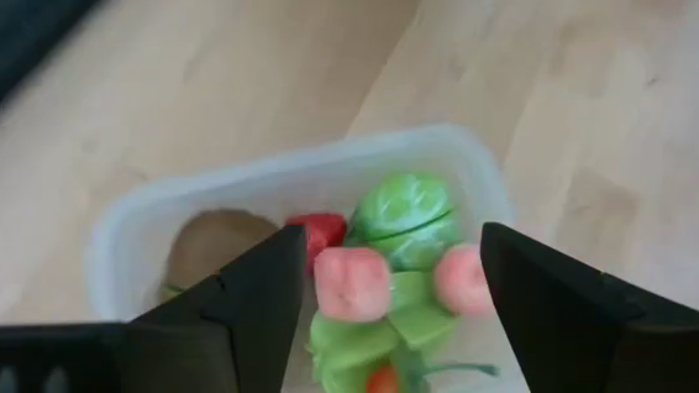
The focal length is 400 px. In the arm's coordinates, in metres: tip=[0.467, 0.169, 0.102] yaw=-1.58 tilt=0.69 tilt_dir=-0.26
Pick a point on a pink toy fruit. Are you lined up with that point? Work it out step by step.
Pink toy fruit: at (351, 268)
Going straight down, the gripper lands at: (360, 263)
Offset right in the image ≈ -0.004 m
Offset up in the image ≈ -0.002 m
Image right, in the arm's axes = (cos(yaw), sin(yaw)) = (cos(-1.58), sin(-1.58)) = (-0.009, -1.000)
Image up, in the arm's axes = (-sin(yaw), cos(yaw)) = (1.000, -0.009)
Move = offset right * image right + offset up * image up = -0.004 * (-0.009, -1.000) + (-0.002) * (1.000, -0.009) = (-0.002, 0.004) m
New position = tip + move = (0.467, 0.169) + (-0.002, 0.004) = (0.465, 0.173) m
Length of the move = sqrt((-0.002)^2 + 0.004^2) = 0.004 m
Lined up (within 0.02 m)? 0.004 < 0.02, so yes
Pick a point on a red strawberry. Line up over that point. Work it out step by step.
Red strawberry: at (326, 225)
Going straight down, the gripper lands at: (360, 263)
Offset right in the image ≈ -0.013 m
Offset up in the image ≈ 0.018 m
Image right, in the arm's axes = (cos(yaw), sin(yaw)) = (cos(-1.58), sin(-1.58)) = (-0.009, -1.000)
Image up, in the arm's axes = (-sin(yaw), cos(yaw)) = (1.000, -0.009)
Move = offset right * image right + offset up * image up = -0.013 * (-0.009, -1.000) + 0.018 * (1.000, -0.009) = (0.018, 0.013) m
New position = tip + move = (0.467, 0.169) + (0.018, 0.013) = (0.485, 0.182) m
Length of the move = sqrt(0.018^2 + 0.013^2) = 0.022 m
Lined up already (within 0.02 m)? 0.022 >= 0.02, so no
